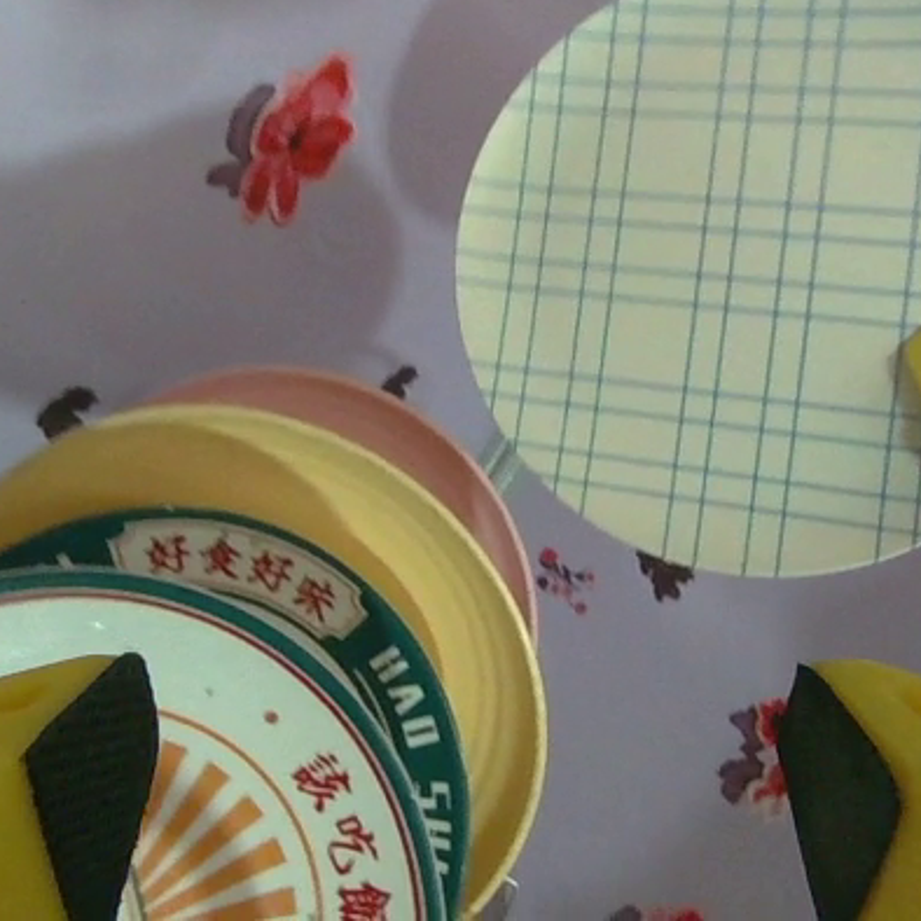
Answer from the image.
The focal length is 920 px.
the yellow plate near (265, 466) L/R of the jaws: Left
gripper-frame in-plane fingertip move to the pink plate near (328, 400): 0.052 metres left; 0.101 metres down
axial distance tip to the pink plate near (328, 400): 0.210 metres
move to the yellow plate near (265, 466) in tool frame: 0.065 metres left; 0.096 metres down; 0.163 metres forward
